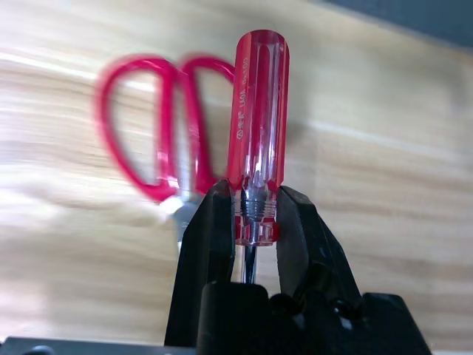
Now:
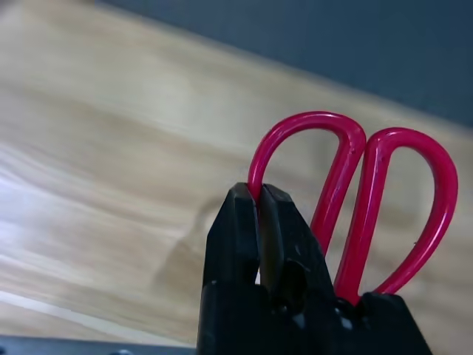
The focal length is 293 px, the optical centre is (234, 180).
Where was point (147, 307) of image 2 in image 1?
out of view
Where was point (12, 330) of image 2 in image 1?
out of view
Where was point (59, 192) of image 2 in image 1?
out of view
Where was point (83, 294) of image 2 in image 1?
out of view
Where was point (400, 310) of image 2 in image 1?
on the gripper
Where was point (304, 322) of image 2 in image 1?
on the gripper
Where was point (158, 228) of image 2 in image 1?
out of view
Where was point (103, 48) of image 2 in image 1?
out of view
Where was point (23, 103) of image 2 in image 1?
out of view
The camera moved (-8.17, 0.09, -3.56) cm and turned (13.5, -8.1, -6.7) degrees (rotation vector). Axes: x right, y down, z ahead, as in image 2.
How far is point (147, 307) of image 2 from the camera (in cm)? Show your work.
Match in image 1: out of view, so can't triangulate
Depth by eye ≈ 17.1 cm
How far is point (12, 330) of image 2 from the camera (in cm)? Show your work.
Match in image 1: out of view, so can't triangulate
Depth by eye ≈ 16.0 cm
